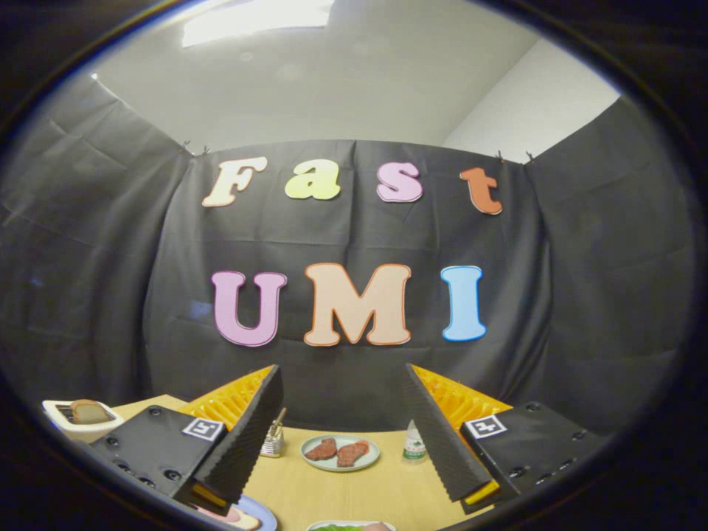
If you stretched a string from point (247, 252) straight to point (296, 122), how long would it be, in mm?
1823 mm
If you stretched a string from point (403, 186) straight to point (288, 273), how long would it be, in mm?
578 mm
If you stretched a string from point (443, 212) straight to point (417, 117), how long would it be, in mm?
1713 mm
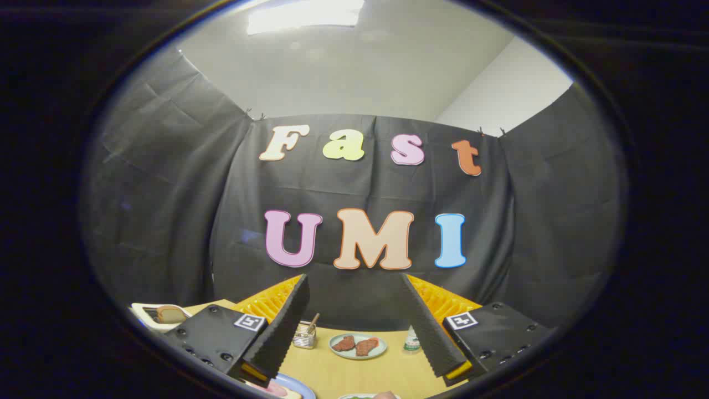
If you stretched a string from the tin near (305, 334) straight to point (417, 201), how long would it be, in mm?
785 mm
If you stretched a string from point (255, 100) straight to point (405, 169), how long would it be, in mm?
2314 mm
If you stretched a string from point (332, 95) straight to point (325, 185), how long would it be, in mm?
1763 mm
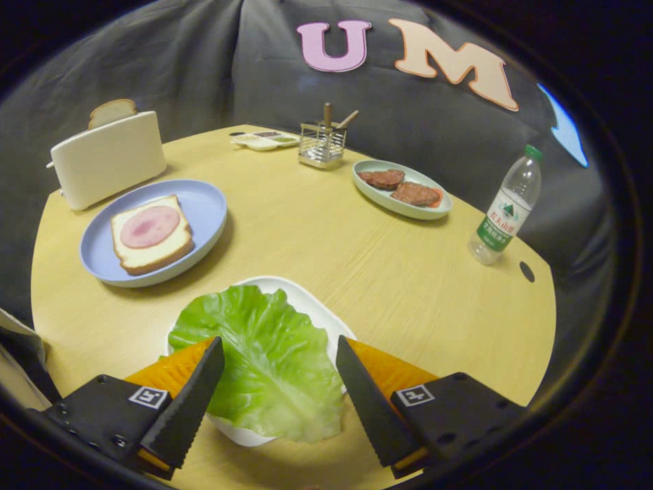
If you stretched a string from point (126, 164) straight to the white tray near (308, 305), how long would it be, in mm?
409 mm
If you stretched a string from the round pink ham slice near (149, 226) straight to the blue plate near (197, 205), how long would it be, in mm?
82 mm
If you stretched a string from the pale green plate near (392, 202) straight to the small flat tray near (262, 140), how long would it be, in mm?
404 mm
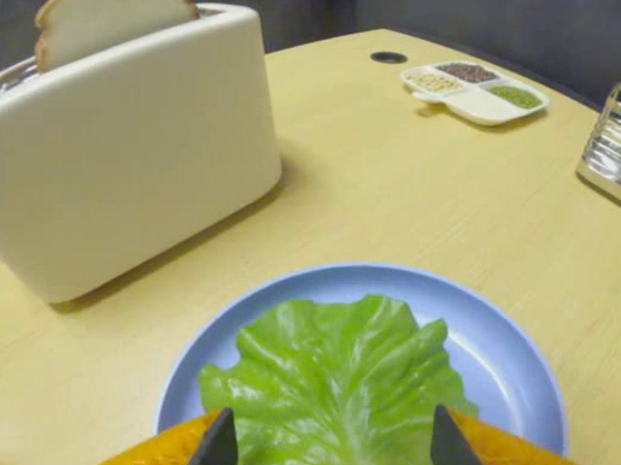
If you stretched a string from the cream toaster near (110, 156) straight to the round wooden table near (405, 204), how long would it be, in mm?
212 mm
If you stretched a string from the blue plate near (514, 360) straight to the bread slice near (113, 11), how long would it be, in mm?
292 mm
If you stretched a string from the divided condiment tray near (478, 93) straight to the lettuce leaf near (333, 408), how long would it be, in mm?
417 mm
